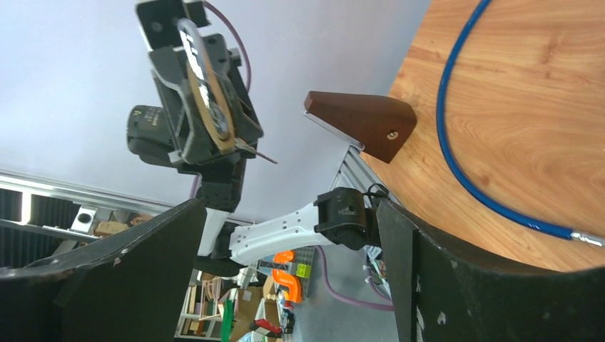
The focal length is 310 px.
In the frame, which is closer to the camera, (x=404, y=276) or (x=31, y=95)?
(x=404, y=276)

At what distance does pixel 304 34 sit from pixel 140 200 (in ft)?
1.824

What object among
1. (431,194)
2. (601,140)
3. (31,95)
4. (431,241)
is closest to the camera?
(431,241)

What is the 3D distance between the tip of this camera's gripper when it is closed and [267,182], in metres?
0.659

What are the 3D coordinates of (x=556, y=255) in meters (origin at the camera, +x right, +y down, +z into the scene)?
(0.257, 0.086, 0.303)

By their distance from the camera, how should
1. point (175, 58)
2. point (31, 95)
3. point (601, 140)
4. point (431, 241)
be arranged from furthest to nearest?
point (31, 95) > point (601, 140) > point (175, 58) > point (431, 241)

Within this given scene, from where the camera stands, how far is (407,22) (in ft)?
2.229

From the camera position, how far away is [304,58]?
681mm

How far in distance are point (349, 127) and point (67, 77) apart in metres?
0.580

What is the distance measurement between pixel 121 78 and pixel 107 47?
0.207 ft

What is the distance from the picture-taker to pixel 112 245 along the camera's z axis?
0.287 feet

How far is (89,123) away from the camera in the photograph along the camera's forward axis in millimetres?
664

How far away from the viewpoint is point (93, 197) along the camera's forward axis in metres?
0.718

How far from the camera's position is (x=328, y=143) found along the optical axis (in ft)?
2.568

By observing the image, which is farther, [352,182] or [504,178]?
[352,182]

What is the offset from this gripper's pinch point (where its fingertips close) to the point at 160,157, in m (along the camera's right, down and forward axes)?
(-0.148, -0.031, 0.189)

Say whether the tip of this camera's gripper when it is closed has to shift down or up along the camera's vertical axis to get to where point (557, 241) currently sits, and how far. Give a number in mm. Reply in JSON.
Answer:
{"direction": "down", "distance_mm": 54}

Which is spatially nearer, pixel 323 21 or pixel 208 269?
pixel 208 269

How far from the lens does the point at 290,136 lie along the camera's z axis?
0.758m

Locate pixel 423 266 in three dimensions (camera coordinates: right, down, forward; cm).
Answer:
(3.7, 2.9, 9.0)

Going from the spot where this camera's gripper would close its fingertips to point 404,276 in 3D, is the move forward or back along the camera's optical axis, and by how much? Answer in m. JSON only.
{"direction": "back", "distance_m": 0.042}

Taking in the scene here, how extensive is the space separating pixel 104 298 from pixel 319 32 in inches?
26.77

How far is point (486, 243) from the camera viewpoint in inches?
14.81

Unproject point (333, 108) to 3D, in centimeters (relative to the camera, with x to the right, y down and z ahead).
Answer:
(6.1, -10.8, 54.6)

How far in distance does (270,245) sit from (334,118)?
0.253 m

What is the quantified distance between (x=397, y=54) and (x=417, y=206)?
1.261 feet

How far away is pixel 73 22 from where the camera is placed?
579 millimetres
